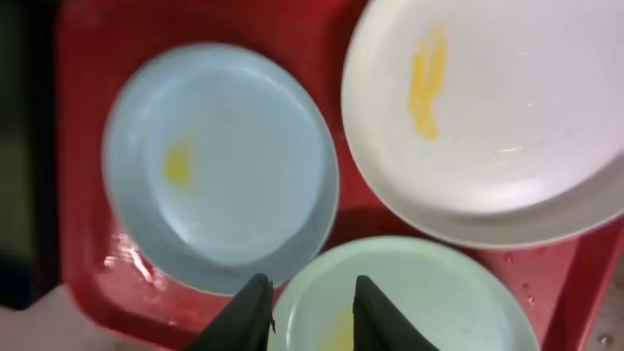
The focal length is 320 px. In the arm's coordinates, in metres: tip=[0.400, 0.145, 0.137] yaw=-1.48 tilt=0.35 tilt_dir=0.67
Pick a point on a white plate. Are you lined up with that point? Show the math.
White plate: pixel (512, 146)
Going straight down, the gripper lands at: (347, 195)
Offset right in the picture ~ 0.106 m
Offset up in the picture ~ 0.038 m
Picture right, in the arm's axes = (cos(yaw), sin(yaw)) = (cos(-1.48), sin(-1.48)) = (0.091, -0.996)
Picture up, in the arm's axes = (-sin(yaw), cos(yaw)) = (0.996, 0.091)
Move = offset right * picture right + offset up * picture up = 0.106 * (0.091, -0.996) + 0.038 * (0.996, 0.091) = (0.047, -0.102) m
Goal = tip + move = (0.400, 0.145) + (0.047, -0.102) = (0.447, 0.043) m
Distance to move = sqrt(0.047**2 + (-0.102)**2) = 0.112 m
Lined up (within 0.02 m)? 0.112 >= 0.02, so no
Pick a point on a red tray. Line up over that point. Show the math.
Red tray: pixel (115, 32)
Going straight down, the gripper lands at: (347, 195)
Offset right in the picture ~ -0.185 m
Offset up in the picture ~ 0.123 m
Picture right, in the arm's axes = (cos(yaw), sin(yaw)) = (cos(-1.48), sin(-1.48)) = (0.091, -0.996)
Picture up, in the arm's axes = (-sin(yaw), cos(yaw)) = (0.996, 0.091)
Move = offset right * picture right + offset up * picture up = -0.185 * (0.091, -0.996) + 0.123 * (0.996, 0.091) = (0.106, 0.195) m
Goal = tip + move = (0.400, 0.145) + (0.106, 0.195) = (0.506, 0.340) m
Distance to move = sqrt(0.106**2 + 0.195**2) = 0.222 m
Lined up already (within 0.02 m)? 0.222 >= 0.02, so no
